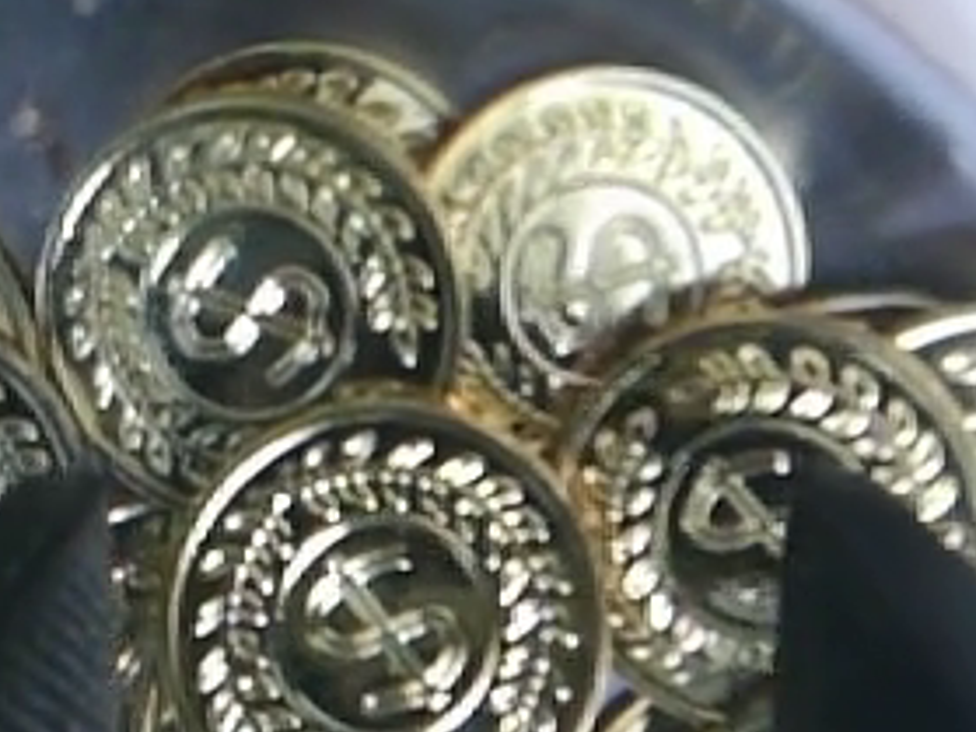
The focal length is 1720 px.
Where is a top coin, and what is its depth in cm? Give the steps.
Position in the image: (610, 201)
Edges: (471, 289), (753, 134)
Span in pixels = √((753 − 471)² + (289 − 134)²) = 322 px
Actual span ≈ 2.5 cm
Depth = focal length × actual span ÷ span in pixels = 1720 × 2.5 ÷ 322 = 13.4 cm
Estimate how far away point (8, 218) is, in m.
0.130
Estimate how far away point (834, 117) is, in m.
0.132
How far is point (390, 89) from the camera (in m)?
0.132
